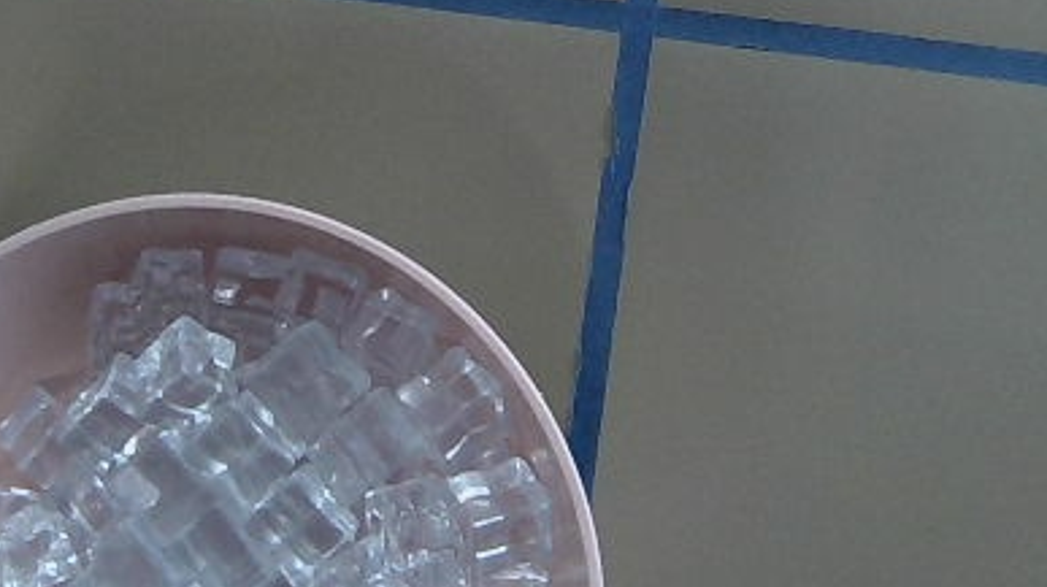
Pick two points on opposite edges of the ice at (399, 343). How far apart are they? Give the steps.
Physical size ~ 2.5 cm
Opposite edges: (360, 304), (423, 368)
Size in pixels = sqrt((423 - 360)**2 + (368 - 304)**2) = 90 px
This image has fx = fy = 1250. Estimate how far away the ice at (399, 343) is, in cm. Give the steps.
Depth = focal length * physical size / size in pixels = 1250 * 2.5 / 90 = 34.7 cm
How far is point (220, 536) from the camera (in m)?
0.339
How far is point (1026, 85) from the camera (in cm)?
39.0
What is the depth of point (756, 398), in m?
0.390
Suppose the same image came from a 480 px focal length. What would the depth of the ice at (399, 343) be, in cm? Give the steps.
Depth = focal length * physical size / size in pixels = 480 * 2.5 / 90 = 13.3 cm
